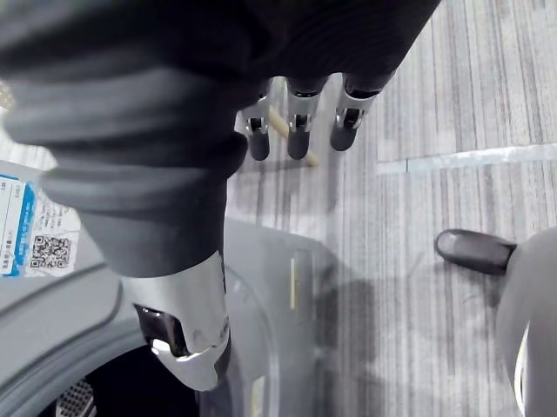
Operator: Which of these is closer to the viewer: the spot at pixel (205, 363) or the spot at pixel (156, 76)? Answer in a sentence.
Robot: Comparing the spot at pixel (205, 363) with the spot at pixel (156, 76), the nearer to the camera is the spot at pixel (156, 76).
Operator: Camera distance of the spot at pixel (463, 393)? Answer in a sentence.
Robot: Along the camera's viewing axis, the spot at pixel (463, 393) is 468 millimeters out.
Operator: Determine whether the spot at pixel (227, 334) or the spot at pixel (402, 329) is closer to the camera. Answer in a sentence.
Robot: The spot at pixel (227, 334) and the spot at pixel (402, 329) differ in depth, and the closer of them is the spot at pixel (227, 334).
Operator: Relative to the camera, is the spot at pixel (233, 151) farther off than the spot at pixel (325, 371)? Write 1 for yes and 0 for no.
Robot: 0
